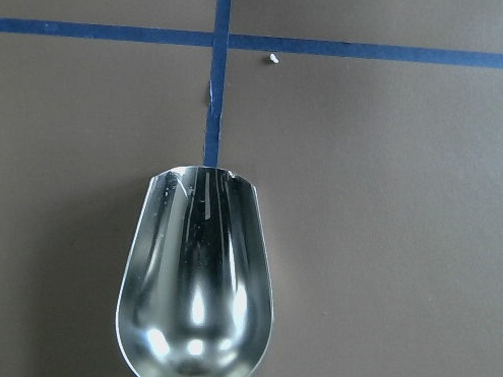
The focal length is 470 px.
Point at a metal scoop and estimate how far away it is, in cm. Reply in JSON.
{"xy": [195, 289], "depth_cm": 30.9}
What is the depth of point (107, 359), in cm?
33.3
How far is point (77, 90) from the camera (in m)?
0.332
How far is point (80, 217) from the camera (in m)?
0.333
